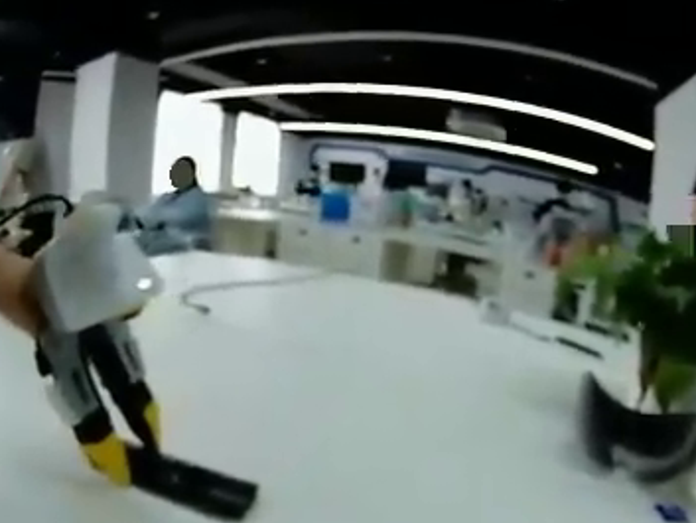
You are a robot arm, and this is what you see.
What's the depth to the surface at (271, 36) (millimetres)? about 3467 millimetres
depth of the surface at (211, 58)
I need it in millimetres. about 4100 millimetres
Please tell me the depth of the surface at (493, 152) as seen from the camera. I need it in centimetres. about 502.4 centimetres
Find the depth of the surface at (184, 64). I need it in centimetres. about 417.9 centimetres
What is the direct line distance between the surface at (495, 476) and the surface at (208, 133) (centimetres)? about 540.4 centimetres
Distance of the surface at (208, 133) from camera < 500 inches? yes
